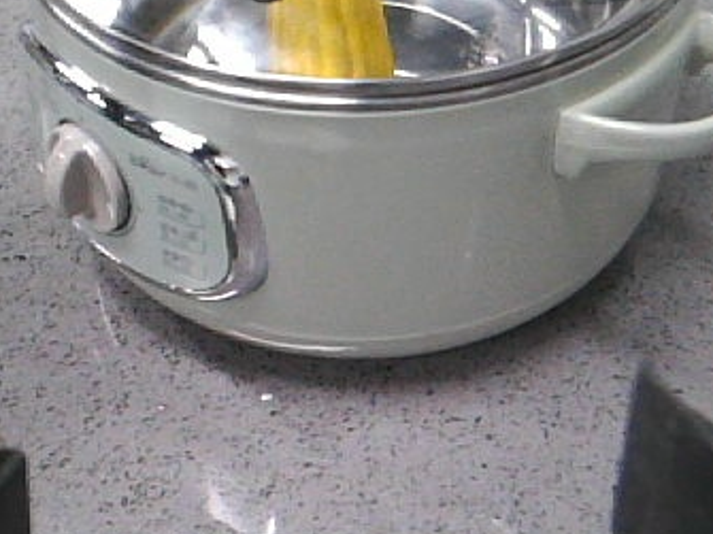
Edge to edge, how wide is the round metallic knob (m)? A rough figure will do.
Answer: 0.04
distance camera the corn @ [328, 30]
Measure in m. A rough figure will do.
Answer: 0.38
